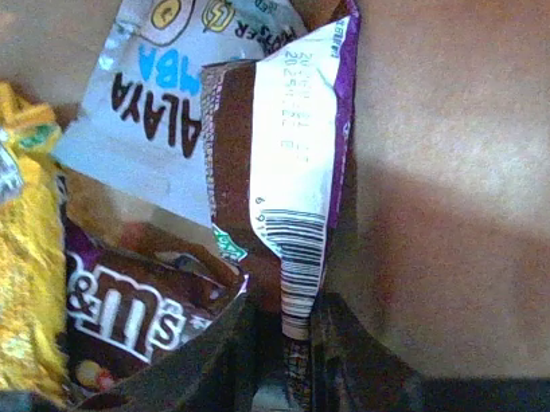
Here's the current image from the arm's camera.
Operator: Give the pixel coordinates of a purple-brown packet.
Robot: (281,159)
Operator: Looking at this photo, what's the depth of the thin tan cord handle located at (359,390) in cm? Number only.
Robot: no thin tan cord handle visible
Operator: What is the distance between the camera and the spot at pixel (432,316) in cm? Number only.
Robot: 13.0
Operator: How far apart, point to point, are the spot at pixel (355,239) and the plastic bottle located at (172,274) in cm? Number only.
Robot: not visible
